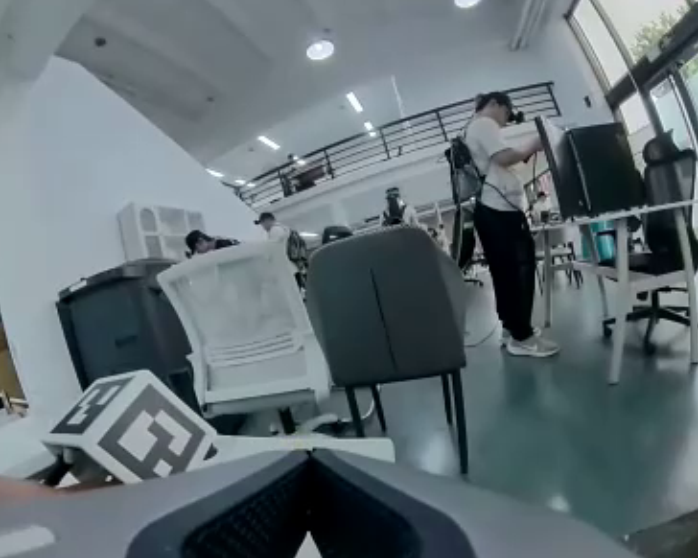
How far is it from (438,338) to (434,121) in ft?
20.235

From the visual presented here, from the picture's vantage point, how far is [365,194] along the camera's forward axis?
592.9 centimetres

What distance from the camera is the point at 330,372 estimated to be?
0.796 metres

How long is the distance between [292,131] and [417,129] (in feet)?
8.830

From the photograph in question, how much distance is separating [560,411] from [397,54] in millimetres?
6573

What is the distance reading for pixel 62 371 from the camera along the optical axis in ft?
3.033

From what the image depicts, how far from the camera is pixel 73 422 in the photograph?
10.9cm

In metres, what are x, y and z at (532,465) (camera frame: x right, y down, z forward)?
(0.632, 0.599, 0.781)

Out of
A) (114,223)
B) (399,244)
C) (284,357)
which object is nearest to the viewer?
(399,244)

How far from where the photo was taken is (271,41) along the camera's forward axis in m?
4.575

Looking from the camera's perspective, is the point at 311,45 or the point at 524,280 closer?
the point at 524,280

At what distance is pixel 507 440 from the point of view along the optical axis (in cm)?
94.7

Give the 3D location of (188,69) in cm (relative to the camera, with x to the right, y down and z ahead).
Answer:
(-298.7, -421.5, 455.3)

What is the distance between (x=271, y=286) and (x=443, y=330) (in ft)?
1.650

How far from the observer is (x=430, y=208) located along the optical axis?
18.989ft

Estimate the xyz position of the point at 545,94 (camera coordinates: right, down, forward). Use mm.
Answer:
(3814, -3558, 4646)

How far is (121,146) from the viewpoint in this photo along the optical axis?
7.738ft

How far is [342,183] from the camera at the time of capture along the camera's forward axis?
592.4cm

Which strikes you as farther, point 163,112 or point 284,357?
point 163,112

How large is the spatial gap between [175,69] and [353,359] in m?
6.571

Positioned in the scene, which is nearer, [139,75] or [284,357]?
[284,357]

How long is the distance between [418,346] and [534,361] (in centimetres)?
122.1

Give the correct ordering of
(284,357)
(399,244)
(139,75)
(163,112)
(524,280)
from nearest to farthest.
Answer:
1. (399,244)
2. (284,357)
3. (524,280)
4. (139,75)
5. (163,112)
